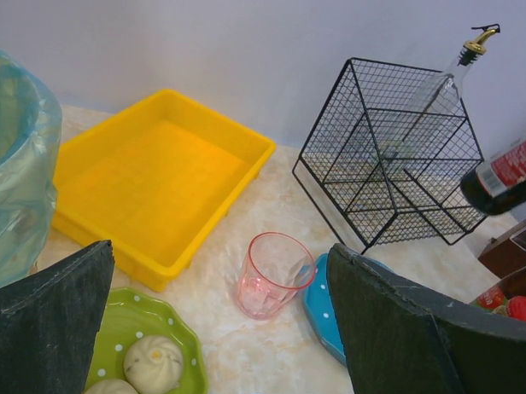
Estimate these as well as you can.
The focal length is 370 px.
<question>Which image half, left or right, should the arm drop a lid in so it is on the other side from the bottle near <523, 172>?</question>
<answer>Left.</answer>
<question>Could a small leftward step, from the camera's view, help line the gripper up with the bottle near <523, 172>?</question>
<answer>No.</answer>
